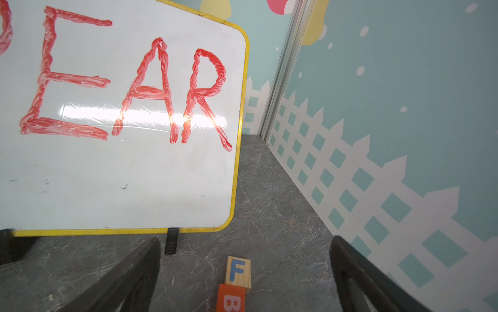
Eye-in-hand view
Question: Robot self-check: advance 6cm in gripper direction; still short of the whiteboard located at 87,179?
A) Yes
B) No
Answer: A

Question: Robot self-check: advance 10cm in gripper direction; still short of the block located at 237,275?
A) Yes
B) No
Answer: B

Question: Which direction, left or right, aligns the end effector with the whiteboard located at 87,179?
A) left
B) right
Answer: A

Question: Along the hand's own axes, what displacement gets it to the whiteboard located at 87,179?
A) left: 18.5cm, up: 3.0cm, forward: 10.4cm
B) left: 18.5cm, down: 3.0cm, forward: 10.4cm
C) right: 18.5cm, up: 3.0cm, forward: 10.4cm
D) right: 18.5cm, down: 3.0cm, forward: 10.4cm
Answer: B

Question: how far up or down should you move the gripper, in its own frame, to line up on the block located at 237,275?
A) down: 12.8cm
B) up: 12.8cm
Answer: A

